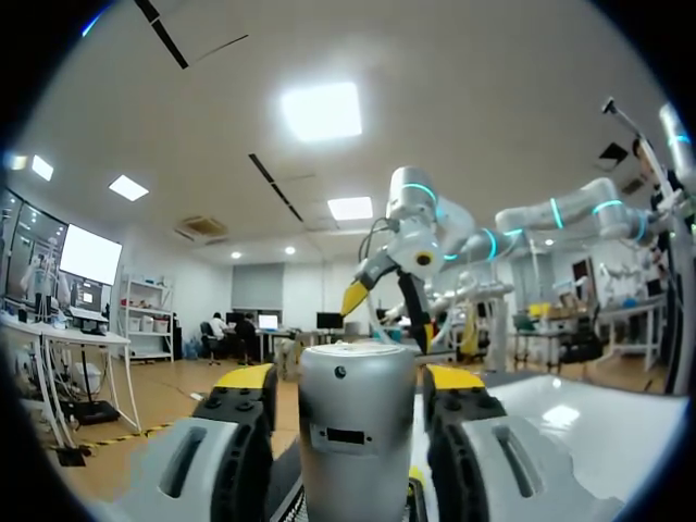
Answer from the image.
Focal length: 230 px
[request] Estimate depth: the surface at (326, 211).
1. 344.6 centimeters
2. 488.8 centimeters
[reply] 1
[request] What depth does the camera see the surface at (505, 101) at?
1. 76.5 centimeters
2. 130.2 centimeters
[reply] 2
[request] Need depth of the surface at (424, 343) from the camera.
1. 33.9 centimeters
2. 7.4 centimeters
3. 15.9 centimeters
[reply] 1
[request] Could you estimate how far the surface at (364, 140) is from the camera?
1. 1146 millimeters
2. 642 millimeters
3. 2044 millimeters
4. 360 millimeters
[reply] 3
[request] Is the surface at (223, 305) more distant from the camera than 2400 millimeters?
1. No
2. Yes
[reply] 2
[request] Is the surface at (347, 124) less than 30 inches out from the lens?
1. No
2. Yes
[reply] 1
